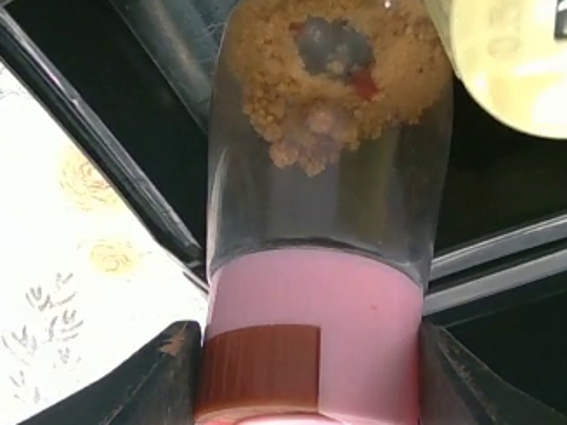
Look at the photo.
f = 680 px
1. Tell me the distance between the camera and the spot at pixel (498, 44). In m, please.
0.099 m
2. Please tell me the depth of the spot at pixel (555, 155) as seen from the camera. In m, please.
0.175 m
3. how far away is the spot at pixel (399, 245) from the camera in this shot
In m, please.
0.134 m
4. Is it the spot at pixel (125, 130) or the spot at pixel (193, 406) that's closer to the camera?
The spot at pixel (193, 406)
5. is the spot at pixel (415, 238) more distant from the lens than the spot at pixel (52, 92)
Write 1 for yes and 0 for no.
0
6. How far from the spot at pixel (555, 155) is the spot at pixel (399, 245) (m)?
0.067 m
